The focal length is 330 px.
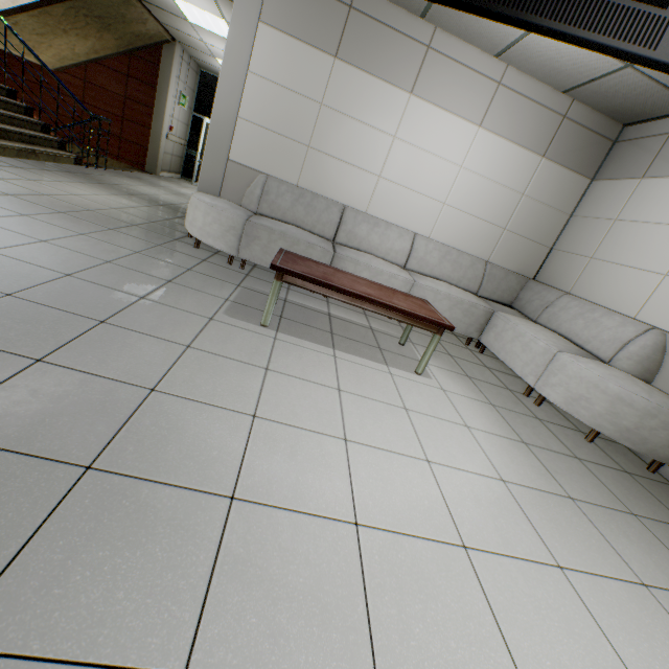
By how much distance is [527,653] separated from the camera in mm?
1118

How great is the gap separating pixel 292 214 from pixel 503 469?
12.1 ft

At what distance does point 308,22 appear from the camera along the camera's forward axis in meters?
3.84

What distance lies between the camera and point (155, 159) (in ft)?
31.0

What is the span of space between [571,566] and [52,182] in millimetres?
6613

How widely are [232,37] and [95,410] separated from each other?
4.46 metres

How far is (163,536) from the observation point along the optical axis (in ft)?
3.43

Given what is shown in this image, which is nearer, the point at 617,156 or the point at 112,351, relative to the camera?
the point at 112,351

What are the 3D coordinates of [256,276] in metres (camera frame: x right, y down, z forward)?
(-0.93, -0.69, 4.00)

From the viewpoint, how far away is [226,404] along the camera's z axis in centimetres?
172

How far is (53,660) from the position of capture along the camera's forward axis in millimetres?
738

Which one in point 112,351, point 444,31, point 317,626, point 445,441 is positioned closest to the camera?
point 317,626

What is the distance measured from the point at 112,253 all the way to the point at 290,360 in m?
2.02

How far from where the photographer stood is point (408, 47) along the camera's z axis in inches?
157

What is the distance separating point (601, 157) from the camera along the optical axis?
4.57m

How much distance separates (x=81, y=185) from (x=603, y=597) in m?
7.00

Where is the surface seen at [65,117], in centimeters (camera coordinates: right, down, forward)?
(-724, -583, 899)

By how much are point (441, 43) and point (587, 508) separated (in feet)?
16.2

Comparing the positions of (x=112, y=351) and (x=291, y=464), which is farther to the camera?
(x=112, y=351)

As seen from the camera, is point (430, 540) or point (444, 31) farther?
point (444, 31)

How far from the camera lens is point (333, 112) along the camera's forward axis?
13.8 feet

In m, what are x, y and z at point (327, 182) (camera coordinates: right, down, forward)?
(-0.09, -2.05, 4.50)

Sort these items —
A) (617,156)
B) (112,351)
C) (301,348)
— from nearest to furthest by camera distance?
1. (112,351)
2. (301,348)
3. (617,156)
